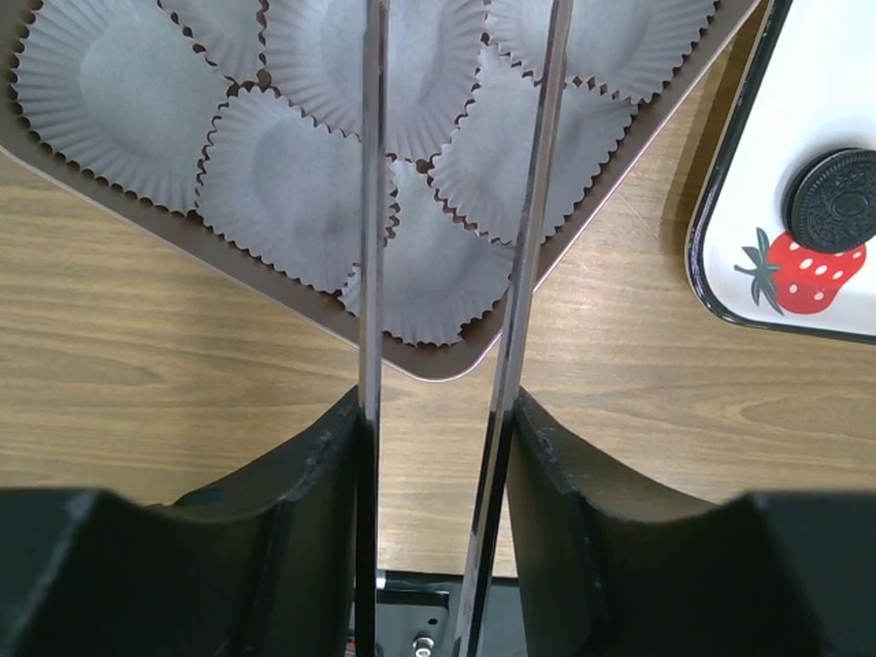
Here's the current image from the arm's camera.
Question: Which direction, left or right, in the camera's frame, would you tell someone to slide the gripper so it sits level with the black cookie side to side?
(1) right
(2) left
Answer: (1)

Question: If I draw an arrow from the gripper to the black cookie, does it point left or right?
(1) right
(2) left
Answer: (1)

